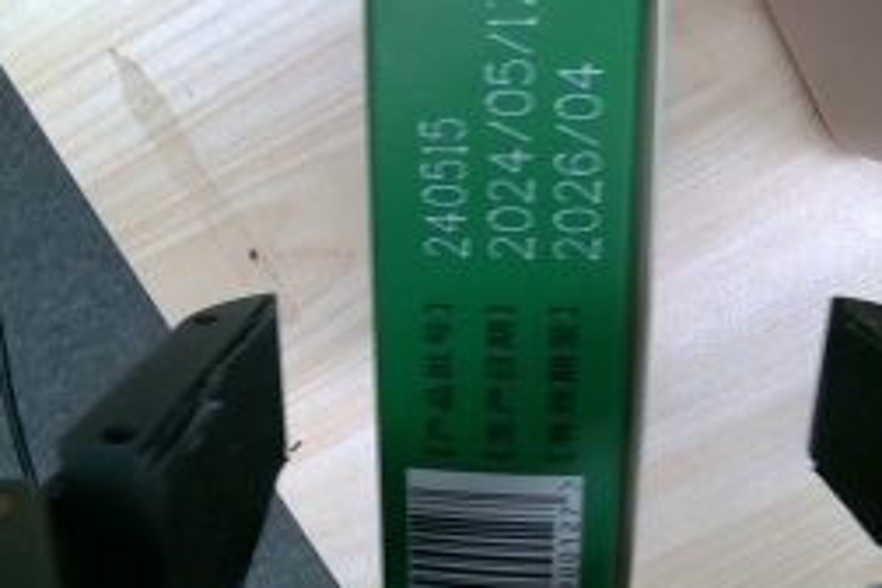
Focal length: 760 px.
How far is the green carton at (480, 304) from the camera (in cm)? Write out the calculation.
Real size ≈ 2.9 cm
Edge pixels: (376, 304), (645, 304)
Apparent size = 645 - 376 = 269 px
Distance from the camera = focal length * real size / apparent size = 760 * 2.9 / 269 = 8.2 cm
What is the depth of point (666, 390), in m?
0.230
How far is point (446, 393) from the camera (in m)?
0.083
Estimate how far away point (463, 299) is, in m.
0.080
